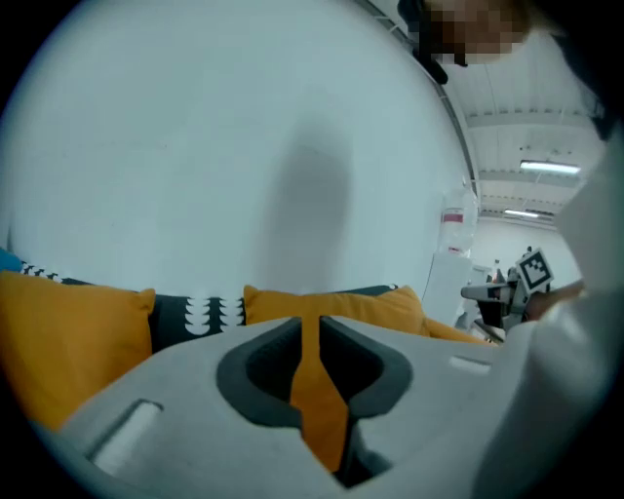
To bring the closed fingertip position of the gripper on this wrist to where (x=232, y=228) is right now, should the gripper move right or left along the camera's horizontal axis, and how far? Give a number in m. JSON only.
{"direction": "left", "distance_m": 0.174}

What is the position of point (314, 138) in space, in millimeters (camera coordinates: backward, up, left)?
(-330, 284, -6)

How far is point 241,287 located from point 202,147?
1.018ft

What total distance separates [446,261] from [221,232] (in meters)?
1.296

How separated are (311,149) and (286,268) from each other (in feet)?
1.011

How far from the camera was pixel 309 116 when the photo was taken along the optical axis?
31.4 centimetres

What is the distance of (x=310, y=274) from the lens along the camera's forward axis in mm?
399

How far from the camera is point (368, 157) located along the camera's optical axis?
0.426 metres

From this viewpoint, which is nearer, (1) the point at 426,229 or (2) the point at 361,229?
(2) the point at 361,229

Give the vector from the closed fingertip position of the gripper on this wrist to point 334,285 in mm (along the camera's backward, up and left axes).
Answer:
(-341, -62, -63)

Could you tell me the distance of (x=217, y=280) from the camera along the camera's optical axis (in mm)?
285

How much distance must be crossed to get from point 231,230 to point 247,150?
0.173 metres

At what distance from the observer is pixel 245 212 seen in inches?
11.40

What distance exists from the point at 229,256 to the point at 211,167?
188 millimetres

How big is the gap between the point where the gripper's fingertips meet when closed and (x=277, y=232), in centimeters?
25.8

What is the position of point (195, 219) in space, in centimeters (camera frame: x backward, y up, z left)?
(-24.4, 5.7, 23.1)

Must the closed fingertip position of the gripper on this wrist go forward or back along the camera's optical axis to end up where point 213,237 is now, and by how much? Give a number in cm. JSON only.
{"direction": "forward", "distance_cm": 15.8}

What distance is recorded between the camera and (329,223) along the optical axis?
15.79 inches

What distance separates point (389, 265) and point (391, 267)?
24 mm

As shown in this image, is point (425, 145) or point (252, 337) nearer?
point (252, 337)

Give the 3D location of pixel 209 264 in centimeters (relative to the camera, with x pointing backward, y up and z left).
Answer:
(-27.2, -3.4, 21.6)

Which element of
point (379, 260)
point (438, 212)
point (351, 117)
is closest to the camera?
point (351, 117)

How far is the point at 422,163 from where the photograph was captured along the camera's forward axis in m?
0.647

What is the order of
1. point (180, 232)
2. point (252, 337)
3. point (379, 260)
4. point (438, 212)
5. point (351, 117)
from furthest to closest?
point (438, 212) → point (379, 260) → point (351, 117) → point (180, 232) → point (252, 337)

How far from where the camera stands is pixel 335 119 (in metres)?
0.350

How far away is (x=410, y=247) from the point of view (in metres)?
0.684

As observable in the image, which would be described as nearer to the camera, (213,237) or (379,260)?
(213,237)
